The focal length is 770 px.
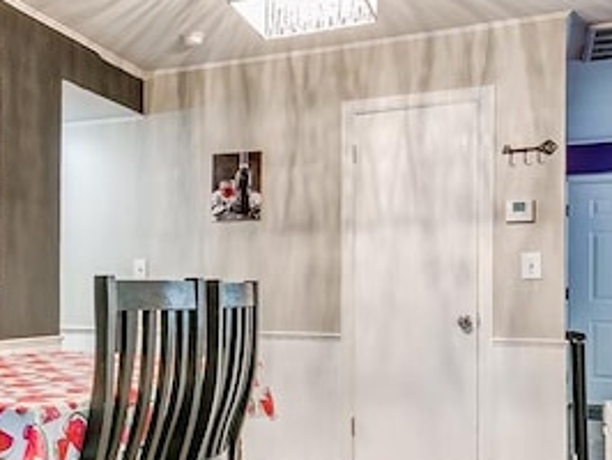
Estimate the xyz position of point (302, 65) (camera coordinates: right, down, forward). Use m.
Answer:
(-0.04, -0.85, 4.11)

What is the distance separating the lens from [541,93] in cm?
374

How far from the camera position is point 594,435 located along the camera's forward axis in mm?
5300

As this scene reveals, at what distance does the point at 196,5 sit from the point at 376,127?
1122mm

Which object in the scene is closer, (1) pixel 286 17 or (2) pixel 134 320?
(2) pixel 134 320

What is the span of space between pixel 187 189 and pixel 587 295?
12.0 ft

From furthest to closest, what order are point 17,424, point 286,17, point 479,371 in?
point 479,371 → point 286,17 → point 17,424

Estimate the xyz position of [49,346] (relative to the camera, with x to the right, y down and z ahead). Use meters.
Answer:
(-1.19, 0.54, 3.40)

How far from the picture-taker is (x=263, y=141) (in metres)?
4.14

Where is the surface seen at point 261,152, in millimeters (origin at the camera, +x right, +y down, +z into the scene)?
(-254, -404, 4132)

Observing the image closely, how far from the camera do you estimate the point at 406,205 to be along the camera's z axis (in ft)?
12.8

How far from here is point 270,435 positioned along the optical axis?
157 inches

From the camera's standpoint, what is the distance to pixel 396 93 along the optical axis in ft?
13.0

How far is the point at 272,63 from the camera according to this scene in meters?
4.15

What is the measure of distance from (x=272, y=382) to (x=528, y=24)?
6.91ft

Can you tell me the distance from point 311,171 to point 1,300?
172cm

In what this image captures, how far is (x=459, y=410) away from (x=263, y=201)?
1428 millimetres

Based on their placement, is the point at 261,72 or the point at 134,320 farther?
the point at 261,72

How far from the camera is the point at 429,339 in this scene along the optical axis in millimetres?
3814

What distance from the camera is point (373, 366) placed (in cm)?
389

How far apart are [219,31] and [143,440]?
2374 mm

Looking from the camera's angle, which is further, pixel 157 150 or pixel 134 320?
pixel 157 150

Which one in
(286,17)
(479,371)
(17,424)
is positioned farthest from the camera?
(479,371)
